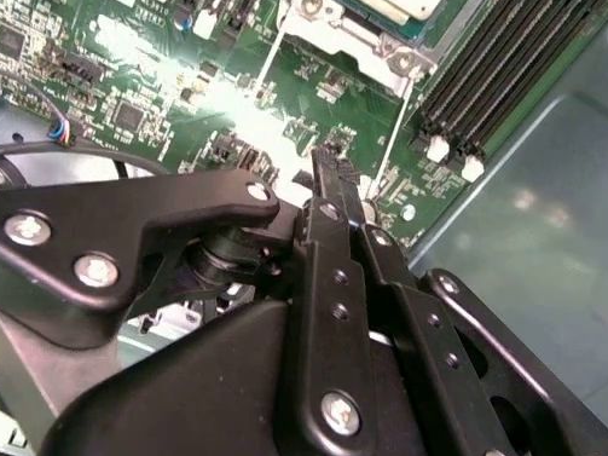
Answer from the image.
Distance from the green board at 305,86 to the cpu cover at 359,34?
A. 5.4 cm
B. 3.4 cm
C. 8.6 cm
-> B
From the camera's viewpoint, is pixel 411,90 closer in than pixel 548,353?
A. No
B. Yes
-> A
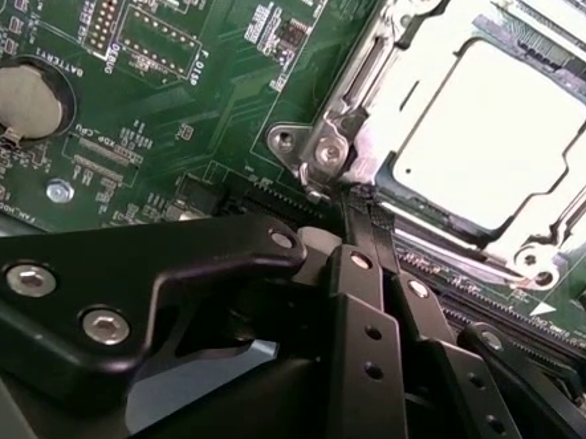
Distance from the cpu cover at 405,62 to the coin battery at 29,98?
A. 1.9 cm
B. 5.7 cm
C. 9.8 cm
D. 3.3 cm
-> C
